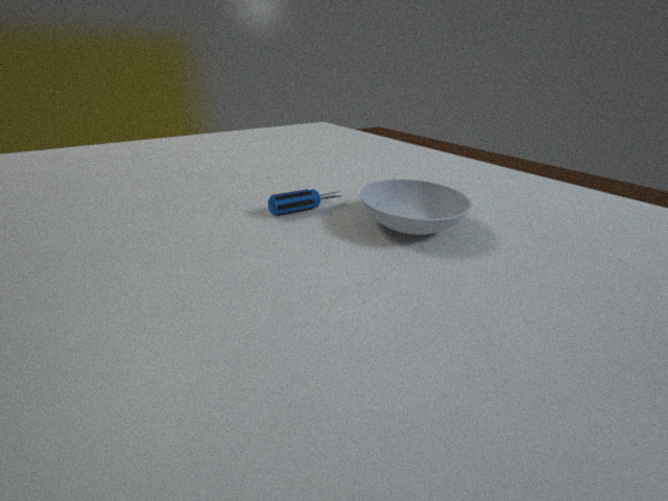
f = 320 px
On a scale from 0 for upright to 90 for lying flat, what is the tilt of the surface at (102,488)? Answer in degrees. 90
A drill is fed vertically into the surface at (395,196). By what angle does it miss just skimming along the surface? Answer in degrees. 44
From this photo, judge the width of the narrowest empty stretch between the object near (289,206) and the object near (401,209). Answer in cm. 3.9
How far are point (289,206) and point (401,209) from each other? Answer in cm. 13.5
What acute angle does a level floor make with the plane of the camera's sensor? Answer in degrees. 59
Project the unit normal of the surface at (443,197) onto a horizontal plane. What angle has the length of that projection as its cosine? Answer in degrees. 35
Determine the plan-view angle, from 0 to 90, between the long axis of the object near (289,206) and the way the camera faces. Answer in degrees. 60
